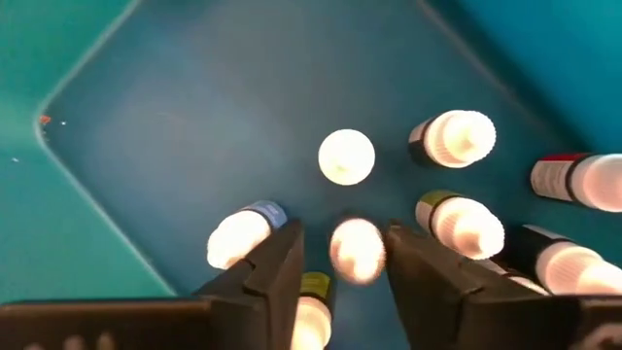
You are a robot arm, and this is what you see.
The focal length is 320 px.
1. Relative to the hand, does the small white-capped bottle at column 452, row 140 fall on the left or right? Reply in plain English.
Easy: right.
